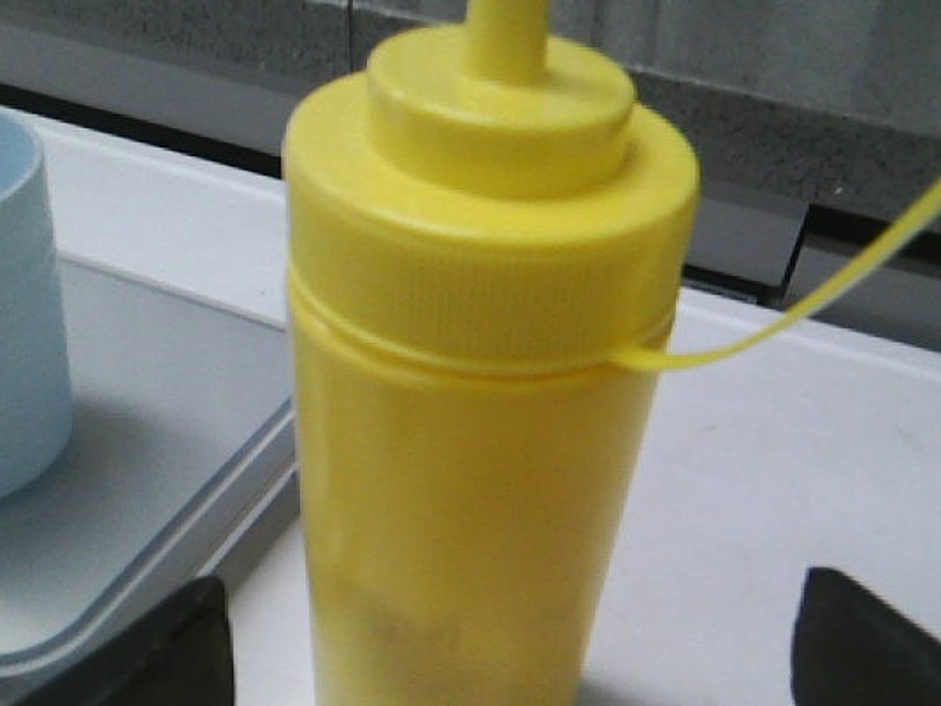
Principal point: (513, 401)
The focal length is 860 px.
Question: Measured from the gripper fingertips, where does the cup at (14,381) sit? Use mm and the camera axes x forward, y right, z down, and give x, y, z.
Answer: (91, -122, -37)

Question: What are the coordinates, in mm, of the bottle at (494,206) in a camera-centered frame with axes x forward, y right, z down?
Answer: (108, -2, -24)

